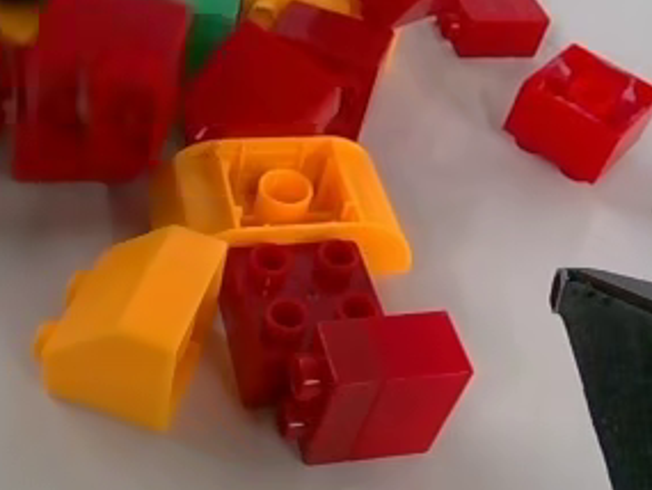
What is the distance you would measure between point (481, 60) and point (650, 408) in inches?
9.24

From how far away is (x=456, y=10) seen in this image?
30.5cm

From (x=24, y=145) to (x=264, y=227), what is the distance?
0.214 feet

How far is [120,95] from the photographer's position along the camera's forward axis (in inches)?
8.11

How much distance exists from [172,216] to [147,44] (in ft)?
0.13

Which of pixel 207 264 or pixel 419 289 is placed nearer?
pixel 207 264

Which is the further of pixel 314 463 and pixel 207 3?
pixel 207 3

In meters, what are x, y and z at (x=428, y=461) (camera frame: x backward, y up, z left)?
(-0.198, -0.046, -0.021)

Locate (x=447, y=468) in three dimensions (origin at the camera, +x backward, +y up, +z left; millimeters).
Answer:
(-198, -48, -25)

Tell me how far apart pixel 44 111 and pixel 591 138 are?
15.1cm

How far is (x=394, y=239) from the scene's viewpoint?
21.8 cm

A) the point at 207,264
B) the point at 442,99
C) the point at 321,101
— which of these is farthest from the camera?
the point at 442,99

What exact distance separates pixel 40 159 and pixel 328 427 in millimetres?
98

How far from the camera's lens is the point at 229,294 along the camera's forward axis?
19.6 cm

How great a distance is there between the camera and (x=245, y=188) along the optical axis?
0.22m

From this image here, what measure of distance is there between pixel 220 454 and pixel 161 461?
0.01 m

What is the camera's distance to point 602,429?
0.10 meters

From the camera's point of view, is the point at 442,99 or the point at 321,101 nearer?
the point at 321,101

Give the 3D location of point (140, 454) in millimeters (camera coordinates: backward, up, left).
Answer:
(-184, -43, 38)

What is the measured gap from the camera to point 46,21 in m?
0.20

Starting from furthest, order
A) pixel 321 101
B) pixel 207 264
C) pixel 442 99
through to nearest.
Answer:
pixel 442 99, pixel 321 101, pixel 207 264

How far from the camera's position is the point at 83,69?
20.3 centimetres

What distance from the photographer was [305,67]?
0.23 meters
